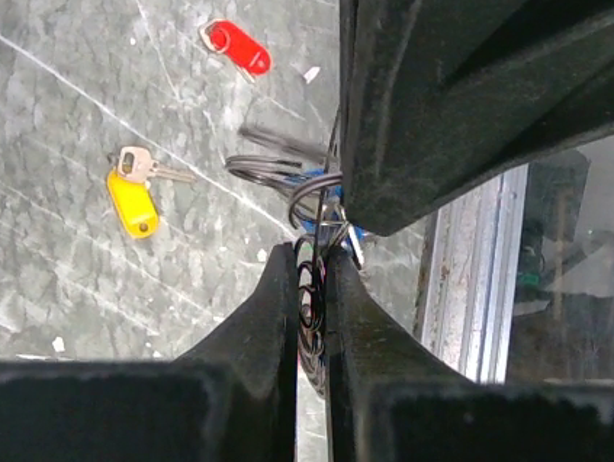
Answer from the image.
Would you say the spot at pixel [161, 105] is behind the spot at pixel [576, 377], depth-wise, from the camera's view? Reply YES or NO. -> NO
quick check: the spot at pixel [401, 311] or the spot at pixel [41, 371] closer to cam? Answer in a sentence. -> Between the spot at pixel [41, 371] and the spot at pixel [401, 311], the nearer to the camera turns out to be the spot at pixel [41, 371].
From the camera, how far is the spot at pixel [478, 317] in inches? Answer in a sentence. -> Relative to the camera, the spot at pixel [478, 317] sits at a depth of 19.1 inches.
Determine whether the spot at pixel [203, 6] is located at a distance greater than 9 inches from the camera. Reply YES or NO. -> YES
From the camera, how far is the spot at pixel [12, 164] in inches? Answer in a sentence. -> The spot at pixel [12, 164] appears at a camera distance of 13.8 inches.
